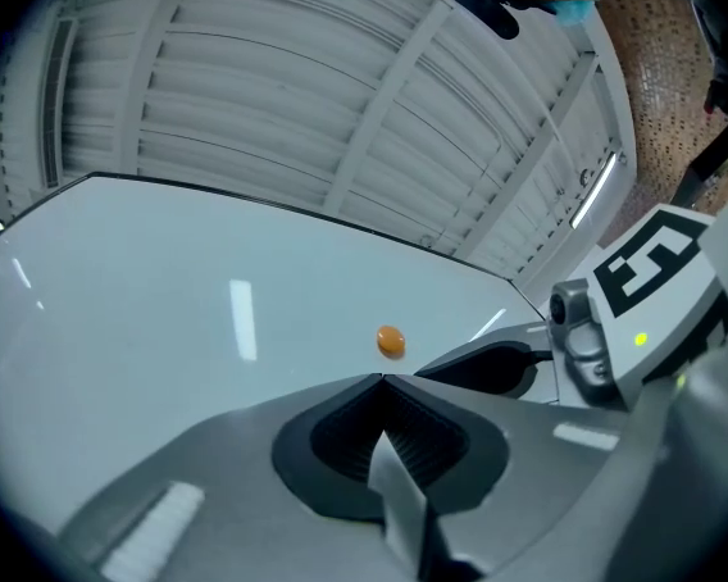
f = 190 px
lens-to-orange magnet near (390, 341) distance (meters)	0.180
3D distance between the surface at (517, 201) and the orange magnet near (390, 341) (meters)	2.221
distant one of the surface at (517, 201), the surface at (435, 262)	surface at (517, 201)
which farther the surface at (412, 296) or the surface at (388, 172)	surface at (388, 172)
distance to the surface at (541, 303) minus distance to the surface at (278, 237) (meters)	2.289
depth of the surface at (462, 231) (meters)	1.893
